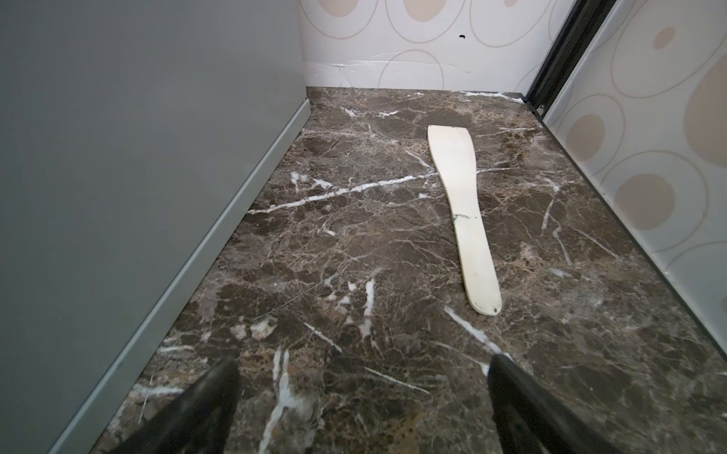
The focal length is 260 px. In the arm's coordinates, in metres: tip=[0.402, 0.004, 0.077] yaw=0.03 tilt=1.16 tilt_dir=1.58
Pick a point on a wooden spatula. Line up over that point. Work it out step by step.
Wooden spatula: at (450, 140)
Where the gripper would land: (356, 398)
Error right in the image ≈ 0.106 m
Error up in the image ≈ 0.233 m
Image right, in the arm's axes = (cos(yaw), sin(yaw)) = (cos(0.03), sin(0.03)) = (1.000, 0.030)
Image up, in the arm's axes = (-sin(yaw), cos(yaw)) = (-0.030, 1.000)
Move = error right × image right + error up × image up = 0.106 × (1.000, 0.030) + 0.233 × (-0.030, 1.000) = (0.099, 0.236) m
Goal = tip + move = (0.402, 0.004) + (0.099, 0.236) = (0.501, 0.240) m
Distance to move = √(0.099² + 0.236²) = 0.256 m
Already lined up (within 0.02 m)? 0.256 ≥ 0.02, so no
